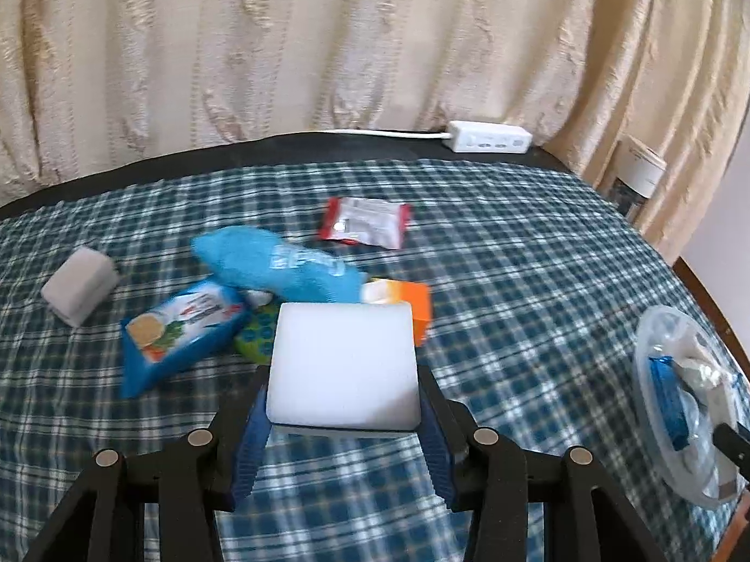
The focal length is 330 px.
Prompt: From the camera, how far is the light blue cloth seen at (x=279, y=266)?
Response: Roughly 7.5 in.

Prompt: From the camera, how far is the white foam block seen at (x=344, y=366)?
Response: Roughly 4.2 in.

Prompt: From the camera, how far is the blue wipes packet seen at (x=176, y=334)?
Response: Roughly 7.4 in.

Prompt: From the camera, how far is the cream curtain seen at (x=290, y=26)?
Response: Roughly 11.9 in.

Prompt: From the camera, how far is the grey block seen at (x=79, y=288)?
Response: Roughly 7.7 in.

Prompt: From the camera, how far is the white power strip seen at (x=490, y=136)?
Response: Roughly 18.6 in.

